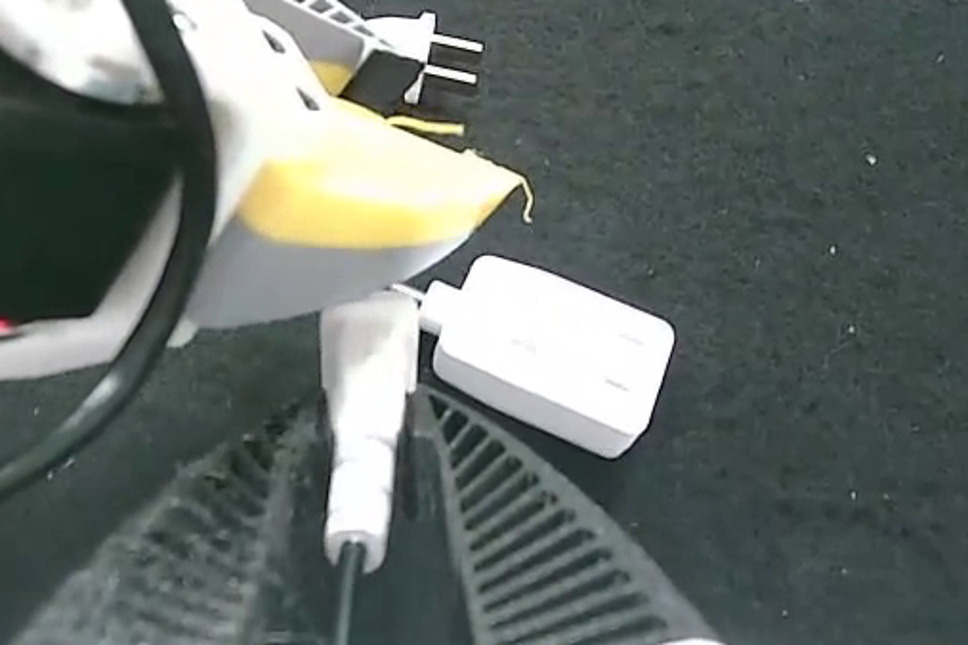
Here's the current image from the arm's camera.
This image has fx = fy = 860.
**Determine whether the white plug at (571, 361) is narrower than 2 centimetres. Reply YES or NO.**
NO

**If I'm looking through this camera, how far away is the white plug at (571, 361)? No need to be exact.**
Around 19 centimetres

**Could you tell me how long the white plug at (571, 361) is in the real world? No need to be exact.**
Around 6 centimetres

